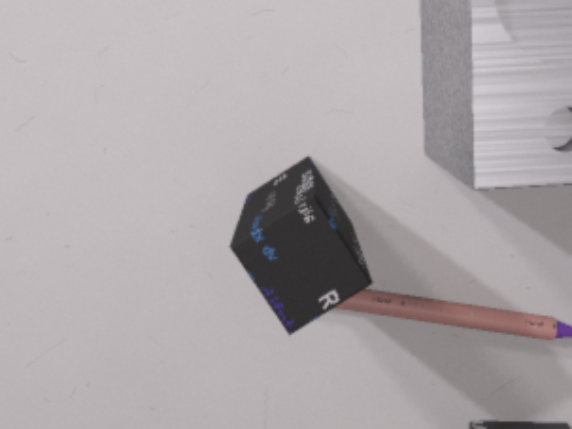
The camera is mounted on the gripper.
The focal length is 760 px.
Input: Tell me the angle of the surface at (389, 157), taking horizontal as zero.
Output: Around 0 degrees
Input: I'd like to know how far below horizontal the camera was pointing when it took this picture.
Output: Around 78 degrees
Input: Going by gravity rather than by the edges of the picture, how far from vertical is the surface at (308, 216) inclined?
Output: Around 90 degrees
